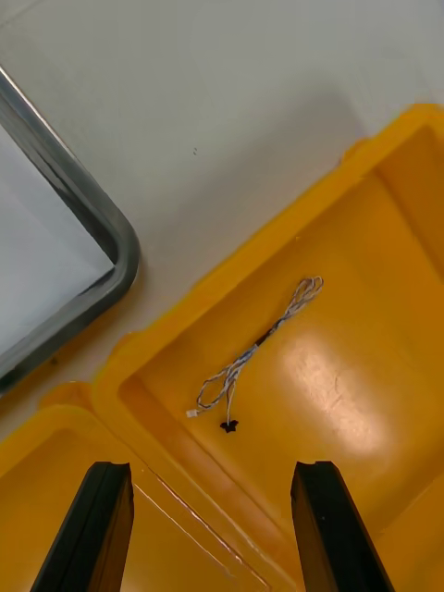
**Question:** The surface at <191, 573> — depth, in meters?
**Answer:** 0.314 meters, roughly.

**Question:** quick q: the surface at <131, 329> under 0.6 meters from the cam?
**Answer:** Yes.

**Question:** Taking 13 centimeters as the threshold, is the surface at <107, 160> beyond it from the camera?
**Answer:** Yes.

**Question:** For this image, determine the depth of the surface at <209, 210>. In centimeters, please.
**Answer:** Estimated at 28.6 centimeters.

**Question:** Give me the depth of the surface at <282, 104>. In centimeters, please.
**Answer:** I'd estimate 29.0 centimeters.

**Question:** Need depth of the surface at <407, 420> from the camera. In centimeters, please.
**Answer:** I'd say 34.8 centimeters.

